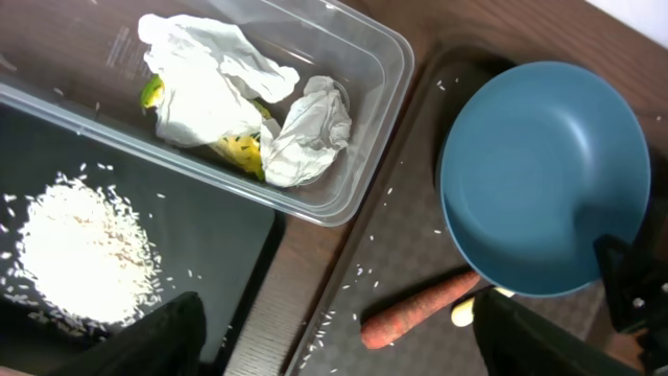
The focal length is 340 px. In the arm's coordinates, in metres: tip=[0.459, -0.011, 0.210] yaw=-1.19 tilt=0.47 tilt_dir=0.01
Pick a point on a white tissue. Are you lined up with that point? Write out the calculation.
White tissue: at (300, 149)
Going straight down, the gripper lands at: (292, 219)
Error right in the image ~ 0.002 m
Error up in the image ~ 0.059 m
Image right, in the arm's axes = (cos(yaw), sin(yaw)) = (cos(-1.19), sin(-1.19)) = (0.372, -0.928)
Image up, in the arm's axes = (-sin(yaw), cos(yaw)) = (0.928, 0.372)
Move = error right * image right + error up * image up = 0.002 * (0.372, -0.928) + 0.059 * (0.928, 0.372) = (0.055, 0.020) m
New position = tip + move = (0.459, -0.011) + (0.055, 0.020) = (0.514, 0.009) m
Distance to move = sqrt(0.055**2 + 0.020**2) = 0.059 m
Lined up (within 0.02 m)? 0.059 >= 0.02, so no
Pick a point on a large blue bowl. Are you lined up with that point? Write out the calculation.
Large blue bowl: at (544, 179)
Going straight down, the gripper lands at: (292, 219)
Error right in the image ~ 0.250 m
Error up in the image ~ 0.039 m
Image right, in the arm's axes = (cos(yaw), sin(yaw)) = (cos(-1.19), sin(-1.19)) = (0.372, -0.928)
Image up, in the arm's axes = (-sin(yaw), cos(yaw)) = (0.928, 0.372)
Move = error right * image right + error up * image up = 0.250 * (0.372, -0.928) + 0.039 * (0.928, 0.372) = (0.129, -0.217) m
New position = tip + move = (0.459, -0.011) + (0.129, -0.217) = (0.588, -0.228) m
Distance to move = sqrt(0.129**2 + (-0.217)**2) = 0.252 m
Lined up (within 0.02 m)? 0.252 >= 0.02, so no
